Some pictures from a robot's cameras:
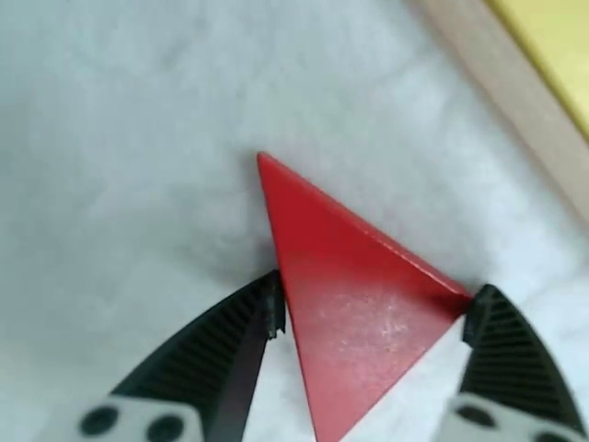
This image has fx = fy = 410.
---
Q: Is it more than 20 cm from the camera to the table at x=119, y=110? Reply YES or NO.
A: NO
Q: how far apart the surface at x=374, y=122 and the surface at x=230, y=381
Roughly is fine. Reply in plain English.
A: The straight-line distance between the surface at x=374, y=122 and the surface at x=230, y=381 is 7 cm.
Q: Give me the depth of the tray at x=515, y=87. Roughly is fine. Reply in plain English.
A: Judging by eye, the tray at x=515, y=87 is 10 cm from the camera.
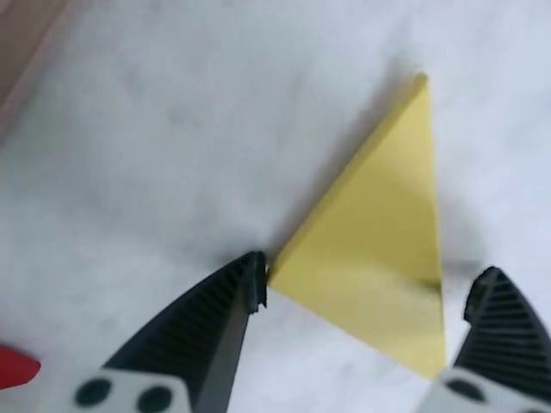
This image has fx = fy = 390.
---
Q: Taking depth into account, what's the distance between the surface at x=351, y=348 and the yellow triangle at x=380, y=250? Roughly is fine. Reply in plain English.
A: A string stretched from the surface at x=351, y=348 to the yellow triangle at x=380, y=250 would measure 4 cm.
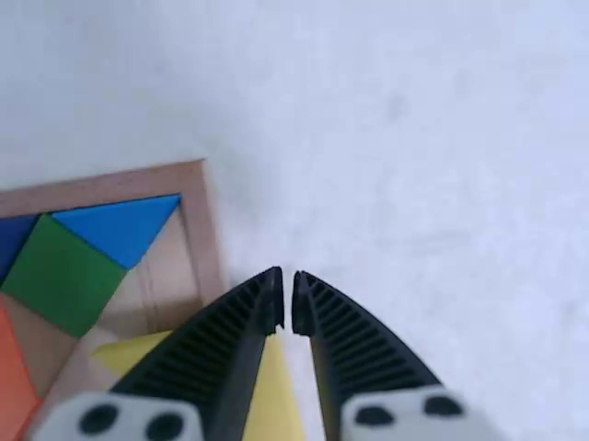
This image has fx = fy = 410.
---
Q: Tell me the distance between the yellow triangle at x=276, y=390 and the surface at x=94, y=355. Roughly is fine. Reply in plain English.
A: The surface at x=94, y=355 lies at a distance from the yellow triangle at x=276, y=390 of about 7 cm.
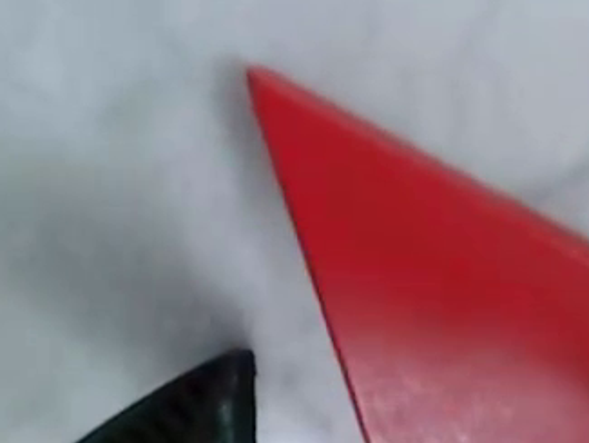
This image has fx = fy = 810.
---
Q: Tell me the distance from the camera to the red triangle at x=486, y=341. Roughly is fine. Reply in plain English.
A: The picture puts the red triangle at x=486, y=341 at a depth of 12 cm.
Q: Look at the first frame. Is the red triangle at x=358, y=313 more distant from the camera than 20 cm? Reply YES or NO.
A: NO
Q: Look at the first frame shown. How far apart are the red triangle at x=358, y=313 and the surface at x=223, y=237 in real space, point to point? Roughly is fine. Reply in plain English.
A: From the red triangle at x=358, y=313 to the surface at x=223, y=237 it is 4 cm.
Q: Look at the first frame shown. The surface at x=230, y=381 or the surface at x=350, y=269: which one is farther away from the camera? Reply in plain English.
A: When the surface at x=230, y=381 and the surface at x=350, y=269 are compared by camera distance, the farther is the surface at x=350, y=269.
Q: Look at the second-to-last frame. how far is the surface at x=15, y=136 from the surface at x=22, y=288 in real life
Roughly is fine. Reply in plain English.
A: Measured in 3D, the distance from the surface at x=22, y=288 to the surface at x=15, y=136 is 6 cm.
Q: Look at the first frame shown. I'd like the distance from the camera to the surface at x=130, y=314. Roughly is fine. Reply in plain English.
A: Relative to the camera, the surface at x=130, y=314 sits at a depth of 13 cm.
